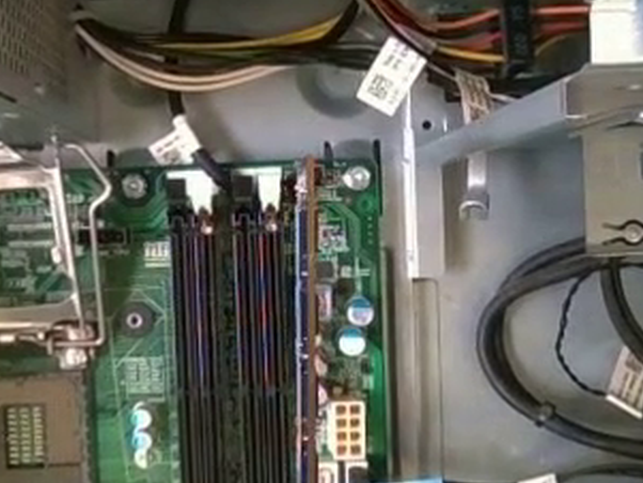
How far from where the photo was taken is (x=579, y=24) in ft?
0.863

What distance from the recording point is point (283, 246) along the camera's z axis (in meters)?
0.269

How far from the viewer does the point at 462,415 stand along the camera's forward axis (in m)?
0.293

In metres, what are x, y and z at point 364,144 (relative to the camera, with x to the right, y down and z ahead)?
(0.014, -0.032, 0.284)

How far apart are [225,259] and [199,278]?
0.034 ft

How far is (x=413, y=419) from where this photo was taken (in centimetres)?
28.9

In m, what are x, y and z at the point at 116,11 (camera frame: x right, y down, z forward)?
(-0.068, -0.076, 0.277)

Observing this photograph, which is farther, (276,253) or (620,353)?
(620,353)

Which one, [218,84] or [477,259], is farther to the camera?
[477,259]

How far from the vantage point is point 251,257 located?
10.52 inches

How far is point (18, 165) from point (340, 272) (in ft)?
0.346

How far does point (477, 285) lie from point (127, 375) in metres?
0.121

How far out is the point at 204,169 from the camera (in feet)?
0.867

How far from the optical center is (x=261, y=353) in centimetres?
26.8

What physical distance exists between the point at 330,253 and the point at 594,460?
0.113 m

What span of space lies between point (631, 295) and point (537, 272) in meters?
0.033

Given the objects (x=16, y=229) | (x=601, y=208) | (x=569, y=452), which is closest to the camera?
(x=601, y=208)

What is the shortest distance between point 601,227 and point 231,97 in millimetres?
123

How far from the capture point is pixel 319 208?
27.8 centimetres

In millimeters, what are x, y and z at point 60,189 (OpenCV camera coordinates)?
(-77, -15, 244)

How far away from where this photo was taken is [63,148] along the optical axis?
0.804ft

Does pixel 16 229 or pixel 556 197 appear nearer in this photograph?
pixel 16 229

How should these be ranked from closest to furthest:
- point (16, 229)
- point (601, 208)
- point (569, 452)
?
point (601, 208)
point (16, 229)
point (569, 452)
